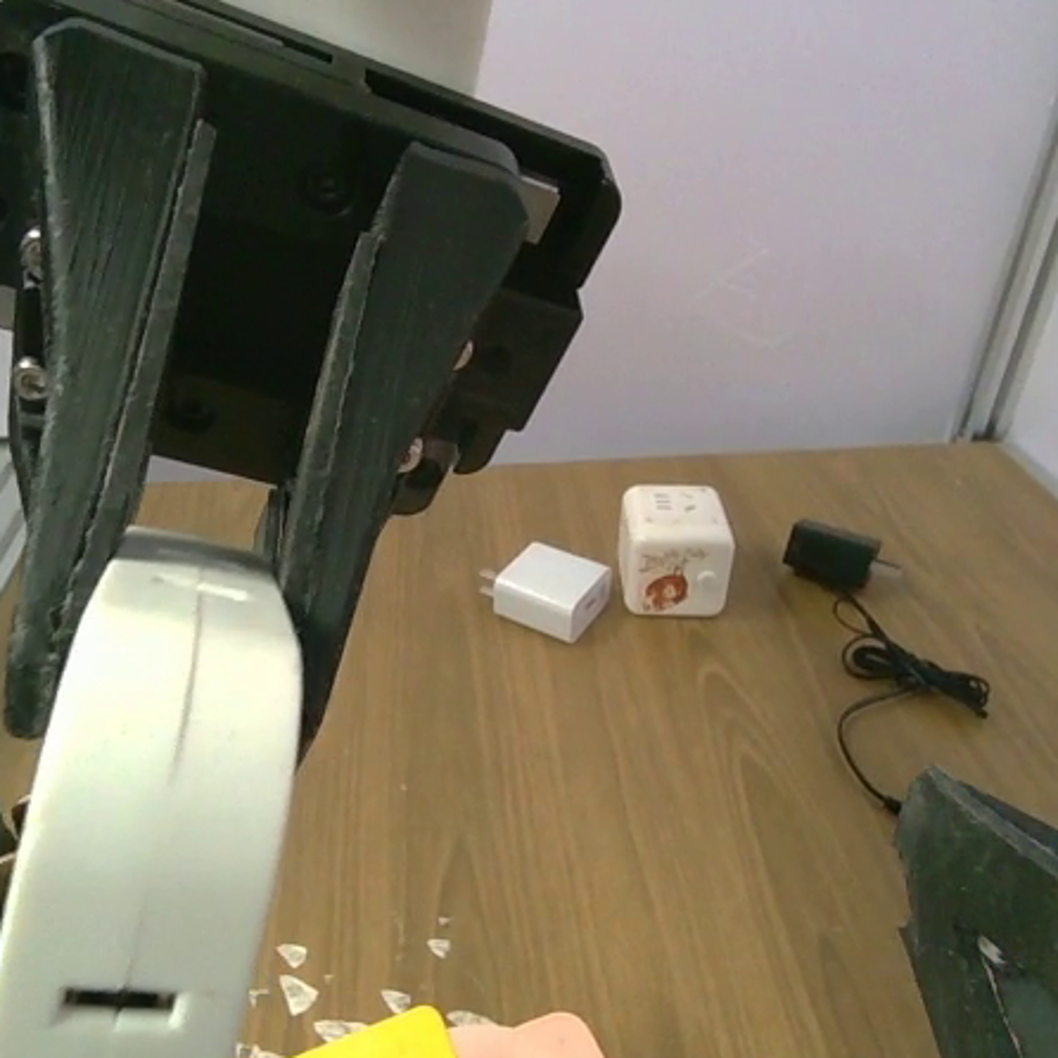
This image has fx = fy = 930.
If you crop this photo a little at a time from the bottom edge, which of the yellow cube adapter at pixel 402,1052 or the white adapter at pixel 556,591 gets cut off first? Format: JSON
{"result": "the yellow cube adapter"}
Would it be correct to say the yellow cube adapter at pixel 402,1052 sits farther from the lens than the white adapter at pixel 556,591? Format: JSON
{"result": "no"}
